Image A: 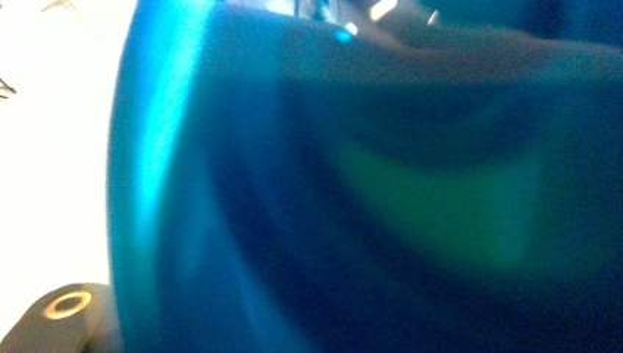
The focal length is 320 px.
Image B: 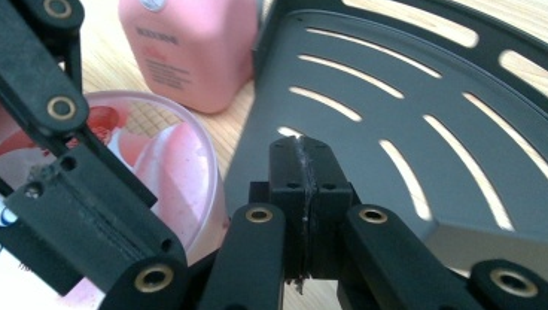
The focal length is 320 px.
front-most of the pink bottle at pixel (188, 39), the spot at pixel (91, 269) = spot at pixel (91, 269)
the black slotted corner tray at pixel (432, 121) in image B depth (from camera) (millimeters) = 217
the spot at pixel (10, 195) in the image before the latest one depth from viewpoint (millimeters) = 243
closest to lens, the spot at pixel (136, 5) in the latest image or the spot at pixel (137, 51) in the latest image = spot at pixel (136, 5) in the latest image
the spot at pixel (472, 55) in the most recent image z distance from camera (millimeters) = 245
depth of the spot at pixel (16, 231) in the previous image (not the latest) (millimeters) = 232
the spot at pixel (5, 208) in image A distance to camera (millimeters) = 239
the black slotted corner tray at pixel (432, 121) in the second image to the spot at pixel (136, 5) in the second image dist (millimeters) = 193
